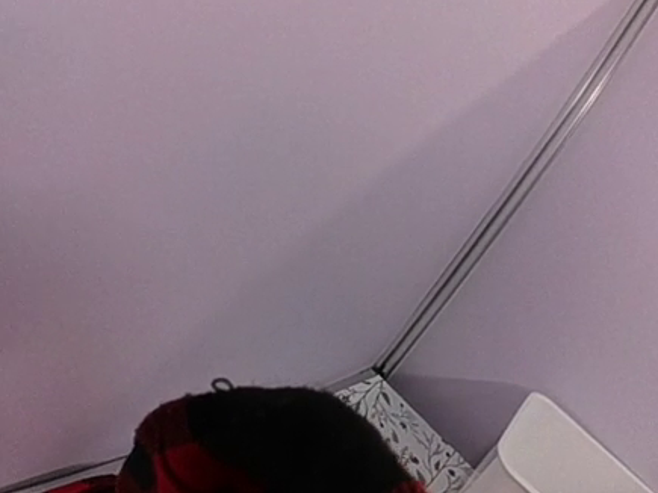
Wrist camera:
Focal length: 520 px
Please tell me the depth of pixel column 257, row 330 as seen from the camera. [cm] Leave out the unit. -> 54
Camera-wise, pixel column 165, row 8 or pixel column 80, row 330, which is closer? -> pixel column 165, row 8
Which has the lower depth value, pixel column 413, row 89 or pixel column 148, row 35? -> pixel column 148, row 35
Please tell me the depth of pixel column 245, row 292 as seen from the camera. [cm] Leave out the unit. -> 48
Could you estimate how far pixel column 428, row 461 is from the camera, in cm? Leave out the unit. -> 76
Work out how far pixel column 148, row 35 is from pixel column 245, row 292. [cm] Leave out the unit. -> 28
